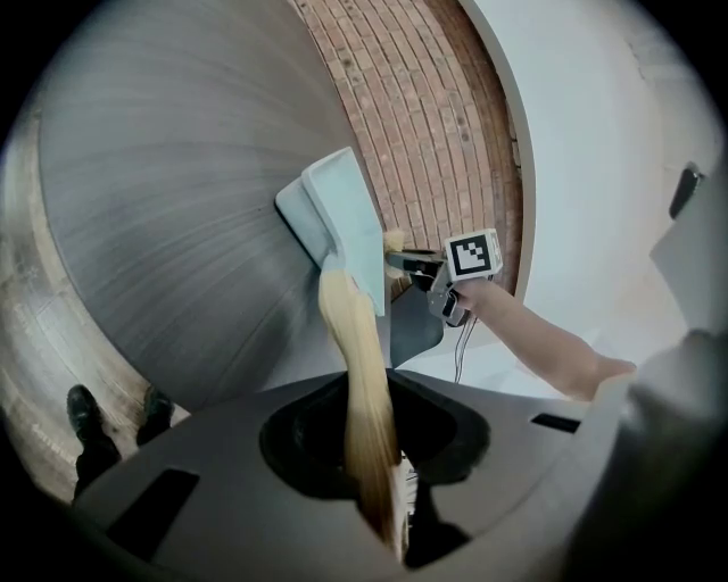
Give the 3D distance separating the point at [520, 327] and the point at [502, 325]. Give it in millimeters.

28 mm

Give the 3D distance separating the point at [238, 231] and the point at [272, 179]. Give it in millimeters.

58 mm

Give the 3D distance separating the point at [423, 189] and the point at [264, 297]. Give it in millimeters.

771 mm

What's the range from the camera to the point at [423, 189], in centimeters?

65.2 cm

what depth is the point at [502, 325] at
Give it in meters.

0.222 m

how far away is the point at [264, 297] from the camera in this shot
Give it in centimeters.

8.5 cm

